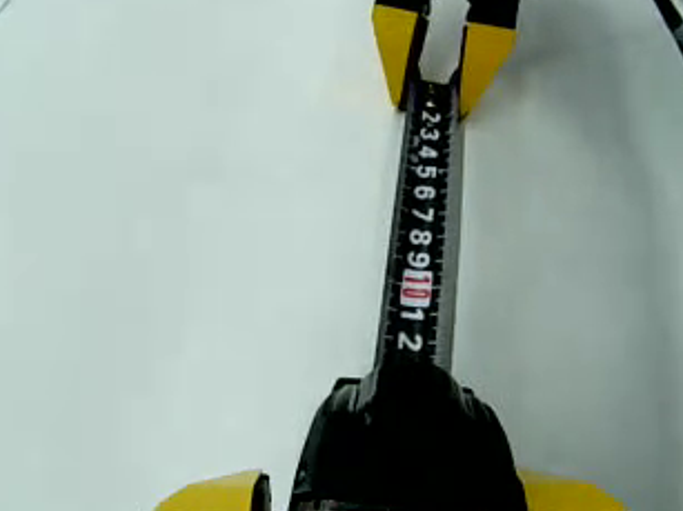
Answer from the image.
Which is at a greater distance from the camera, the surface at (x=530, y=309) or the surface at (x=110, y=227)?
=> That would be the surface at (x=110, y=227).
Which is at a greater distance from the camera, the surface at (x=107, y=456) or the surface at (x=452, y=58)?
=> That would be the surface at (x=452, y=58).
Which is at a greater distance from the camera, the surface at (x=330, y=196) or the surface at (x=328, y=72)?
=> That would be the surface at (x=328, y=72).
Tell me how far it is between the surface at (x=330, y=196) and the surface at (x=530, y=309). Give it in cm. No need to be exact.
=> My estimate is 9 cm.
The surface at (x=179, y=338) — depth (cm)? No need to be exact.
=> The depth is 18 cm.
What is the true 3D distance from the surface at (x=179, y=338) to the surface at (x=107, y=456) (cm)? No need to be exact.
=> My estimate is 6 cm.
What's the straight distance from the surface at (x=110, y=227) over to the surface at (x=452, y=58) (cm)? No need to be exact.
=> It's about 19 cm.
